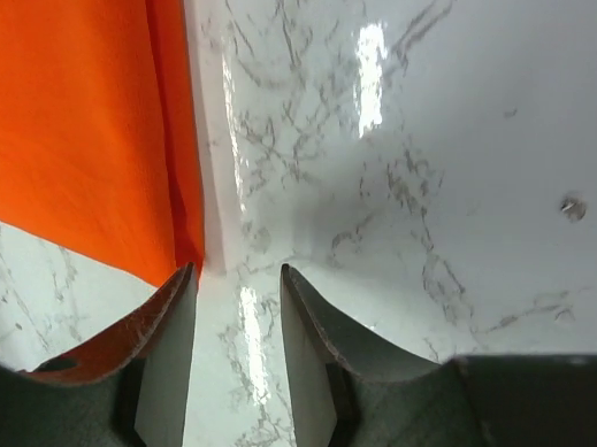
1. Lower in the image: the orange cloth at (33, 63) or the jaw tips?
The jaw tips
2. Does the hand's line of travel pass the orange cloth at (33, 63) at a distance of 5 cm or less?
No
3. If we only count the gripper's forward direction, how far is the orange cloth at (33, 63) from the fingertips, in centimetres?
7.4 cm
